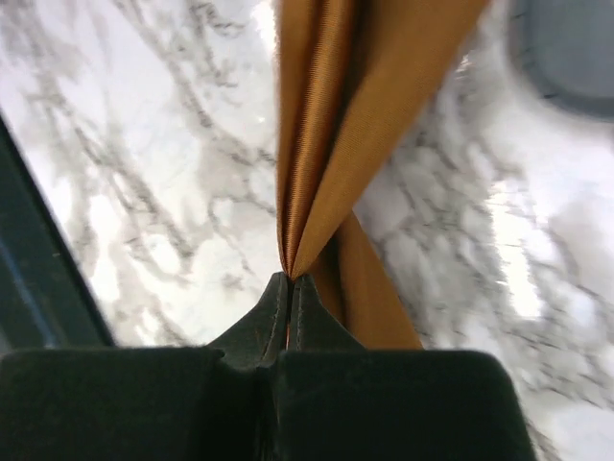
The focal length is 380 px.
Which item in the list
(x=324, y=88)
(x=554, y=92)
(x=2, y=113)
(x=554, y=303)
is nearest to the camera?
(x=324, y=88)

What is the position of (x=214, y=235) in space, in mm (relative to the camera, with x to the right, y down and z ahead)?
(-67, 2, 264)

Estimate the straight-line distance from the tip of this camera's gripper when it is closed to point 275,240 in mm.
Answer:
102

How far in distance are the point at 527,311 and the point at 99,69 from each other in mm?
311

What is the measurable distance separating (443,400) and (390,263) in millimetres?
201

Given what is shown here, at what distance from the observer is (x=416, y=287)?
0.747ft

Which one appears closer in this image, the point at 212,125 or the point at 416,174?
the point at 416,174

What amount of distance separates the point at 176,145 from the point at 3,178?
0.181 m

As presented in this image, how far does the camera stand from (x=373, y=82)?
13.7 centimetres

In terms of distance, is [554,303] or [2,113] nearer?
[554,303]

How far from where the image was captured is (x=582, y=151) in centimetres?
18.0

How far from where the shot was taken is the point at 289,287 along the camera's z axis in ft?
0.416

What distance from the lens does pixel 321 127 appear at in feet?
0.434

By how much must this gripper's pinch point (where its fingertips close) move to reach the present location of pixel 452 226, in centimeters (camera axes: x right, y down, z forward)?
(8.6, -2.3, 6.1)

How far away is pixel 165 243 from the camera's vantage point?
280 millimetres

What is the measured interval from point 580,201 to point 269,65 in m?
0.181

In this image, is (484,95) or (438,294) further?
(438,294)

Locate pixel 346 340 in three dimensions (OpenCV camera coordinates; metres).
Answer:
(0.008, 0.024, 0.083)

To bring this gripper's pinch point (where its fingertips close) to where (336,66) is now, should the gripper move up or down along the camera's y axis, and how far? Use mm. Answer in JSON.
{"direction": "up", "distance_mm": 79}

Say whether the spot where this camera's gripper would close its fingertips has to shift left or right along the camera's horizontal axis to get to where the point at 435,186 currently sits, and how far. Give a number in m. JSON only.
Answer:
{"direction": "right", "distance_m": 0.075}

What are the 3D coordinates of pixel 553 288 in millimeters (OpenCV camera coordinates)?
(132, 31, 203)

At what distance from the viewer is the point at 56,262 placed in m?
0.327

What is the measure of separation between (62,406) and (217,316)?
263 millimetres

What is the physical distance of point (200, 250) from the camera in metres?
0.271

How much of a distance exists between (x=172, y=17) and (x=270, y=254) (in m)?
0.158

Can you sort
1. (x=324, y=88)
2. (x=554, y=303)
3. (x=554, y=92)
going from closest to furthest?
(x=324, y=88) < (x=554, y=92) < (x=554, y=303)

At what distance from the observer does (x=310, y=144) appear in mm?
132
